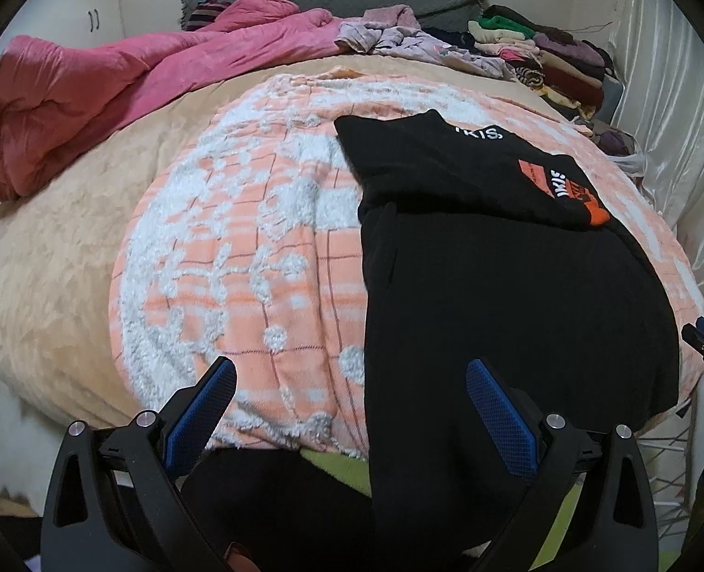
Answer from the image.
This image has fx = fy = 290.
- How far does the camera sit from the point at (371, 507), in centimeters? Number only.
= 12.7
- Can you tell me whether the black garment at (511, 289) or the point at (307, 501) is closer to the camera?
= point at (307, 501)
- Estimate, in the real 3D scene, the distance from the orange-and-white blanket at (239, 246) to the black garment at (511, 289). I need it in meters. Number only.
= 0.214
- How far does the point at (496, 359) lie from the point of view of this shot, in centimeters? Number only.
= 16.7
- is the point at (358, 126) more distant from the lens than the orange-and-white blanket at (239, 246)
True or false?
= true
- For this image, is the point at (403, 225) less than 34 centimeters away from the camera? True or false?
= true
